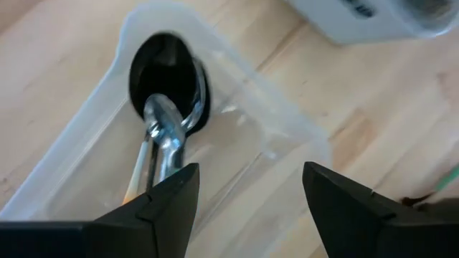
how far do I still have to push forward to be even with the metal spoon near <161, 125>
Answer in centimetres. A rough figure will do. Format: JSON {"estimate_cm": 5}
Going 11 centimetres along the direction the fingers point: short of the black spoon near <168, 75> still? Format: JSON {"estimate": false}
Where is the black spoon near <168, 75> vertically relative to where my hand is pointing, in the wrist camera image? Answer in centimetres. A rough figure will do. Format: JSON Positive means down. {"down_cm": -4}
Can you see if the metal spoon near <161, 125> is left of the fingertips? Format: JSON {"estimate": true}
